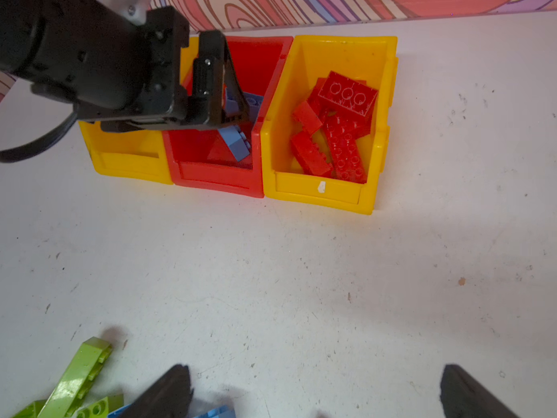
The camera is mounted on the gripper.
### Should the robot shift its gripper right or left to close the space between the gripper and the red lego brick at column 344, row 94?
right

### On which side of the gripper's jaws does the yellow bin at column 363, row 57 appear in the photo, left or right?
right

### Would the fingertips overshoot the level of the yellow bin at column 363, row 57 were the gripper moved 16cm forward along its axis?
No.

